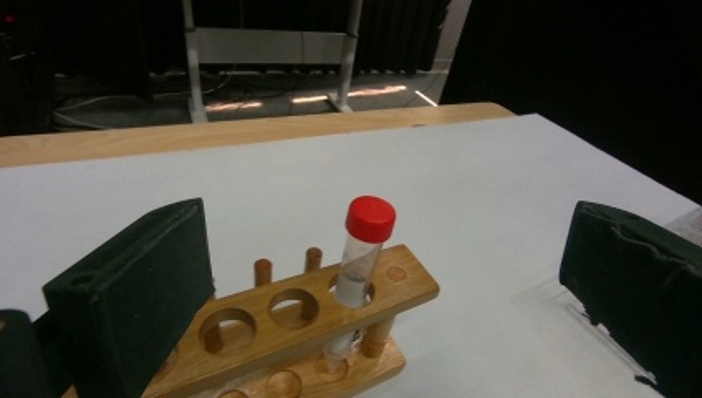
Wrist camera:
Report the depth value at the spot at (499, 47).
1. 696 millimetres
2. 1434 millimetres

2

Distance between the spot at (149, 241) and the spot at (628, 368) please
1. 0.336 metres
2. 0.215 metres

1

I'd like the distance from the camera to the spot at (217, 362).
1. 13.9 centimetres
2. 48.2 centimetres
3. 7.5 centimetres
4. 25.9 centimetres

1

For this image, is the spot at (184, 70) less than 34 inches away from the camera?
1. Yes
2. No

2

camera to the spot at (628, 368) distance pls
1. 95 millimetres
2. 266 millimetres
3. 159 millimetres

2

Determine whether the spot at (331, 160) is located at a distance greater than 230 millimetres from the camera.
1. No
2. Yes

2

